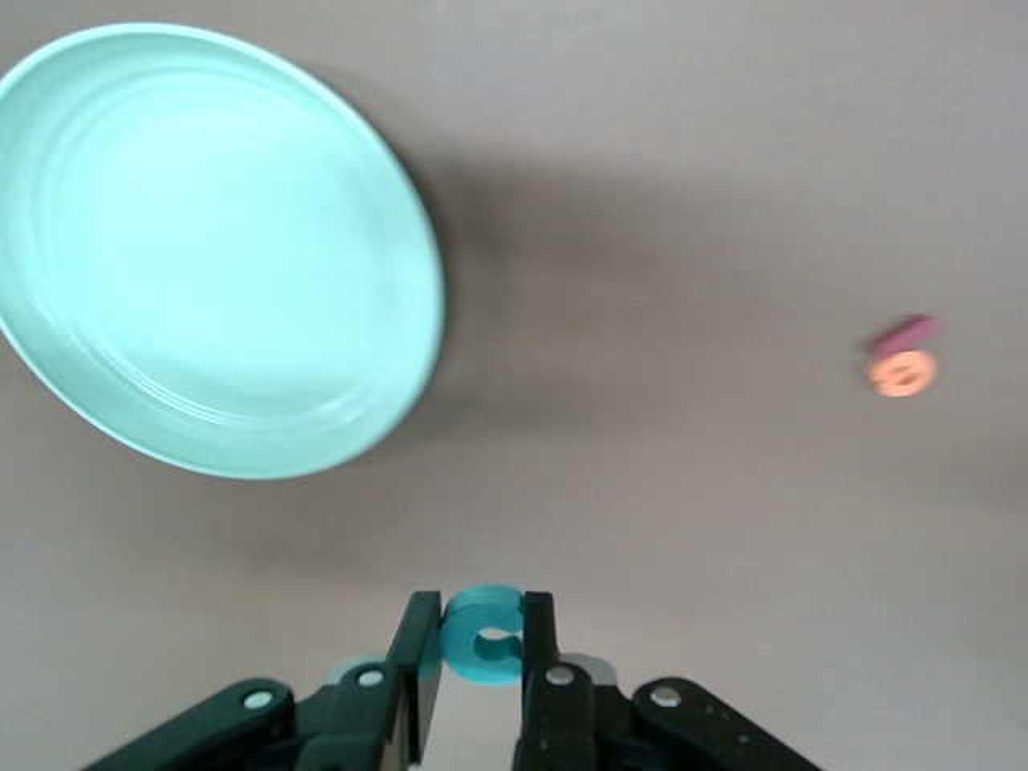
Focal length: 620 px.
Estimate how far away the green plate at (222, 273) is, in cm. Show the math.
Physical size ≈ 19.5 cm
Edge pixels: (221, 36), (221, 474)
Size in the image = 474 − 36 = 438 px
Distance from the camera = focal length × physical size ÷ size in the image = 620 × 19.5 ÷ 438 = 27.6 cm
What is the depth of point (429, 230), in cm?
28.0
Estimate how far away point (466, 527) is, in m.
0.36
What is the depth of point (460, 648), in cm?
14.5
